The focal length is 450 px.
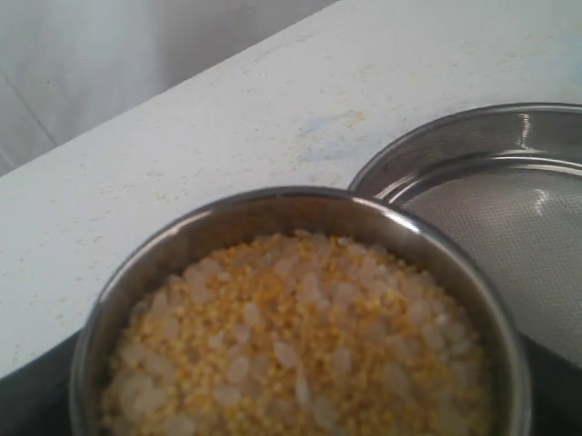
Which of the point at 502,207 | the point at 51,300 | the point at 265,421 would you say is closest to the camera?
the point at 265,421

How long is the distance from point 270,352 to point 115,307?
2.9cm

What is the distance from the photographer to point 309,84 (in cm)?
41.9

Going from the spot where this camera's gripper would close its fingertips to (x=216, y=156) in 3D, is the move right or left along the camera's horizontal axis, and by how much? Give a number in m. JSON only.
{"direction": "left", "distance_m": 0.063}

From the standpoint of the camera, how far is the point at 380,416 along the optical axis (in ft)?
0.207

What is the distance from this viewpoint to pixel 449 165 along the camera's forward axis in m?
0.291

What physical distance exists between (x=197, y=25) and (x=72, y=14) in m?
0.127

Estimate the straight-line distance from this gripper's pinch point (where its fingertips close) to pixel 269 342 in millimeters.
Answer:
43

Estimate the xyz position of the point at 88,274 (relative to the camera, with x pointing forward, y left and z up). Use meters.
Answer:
(0.316, 0.141, -0.054)

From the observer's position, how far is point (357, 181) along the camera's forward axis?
0.246 metres

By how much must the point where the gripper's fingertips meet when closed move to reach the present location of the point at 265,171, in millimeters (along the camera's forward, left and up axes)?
(231, 20, 53)

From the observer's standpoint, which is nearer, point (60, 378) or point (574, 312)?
point (60, 378)

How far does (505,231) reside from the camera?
0.864ft

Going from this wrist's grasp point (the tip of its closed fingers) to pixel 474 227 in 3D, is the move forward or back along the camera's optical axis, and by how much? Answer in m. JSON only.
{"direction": "forward", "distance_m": 0.150}

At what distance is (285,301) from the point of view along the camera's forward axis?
0.275 feet

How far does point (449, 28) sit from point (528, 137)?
0.660 feet

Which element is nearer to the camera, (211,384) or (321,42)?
(211,384)

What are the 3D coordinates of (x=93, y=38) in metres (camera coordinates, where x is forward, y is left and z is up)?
(0.467, 0.203, 0.165)

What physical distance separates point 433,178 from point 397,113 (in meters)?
0.093

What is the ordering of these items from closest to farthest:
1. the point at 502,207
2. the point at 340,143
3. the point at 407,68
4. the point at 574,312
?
1. the point at 574,312
2. the point at 502,207
3. the point at 340,143
4. the point at 407,68

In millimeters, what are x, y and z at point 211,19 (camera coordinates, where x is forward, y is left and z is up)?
(511, 89, 203)

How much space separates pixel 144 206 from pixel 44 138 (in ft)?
0.766

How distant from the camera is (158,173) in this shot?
0.377 meters

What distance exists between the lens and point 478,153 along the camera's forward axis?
0.289 meters

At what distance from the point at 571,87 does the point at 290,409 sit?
0.368m

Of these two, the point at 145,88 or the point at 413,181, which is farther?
the point at 145,88

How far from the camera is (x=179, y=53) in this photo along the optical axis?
20.34 inches
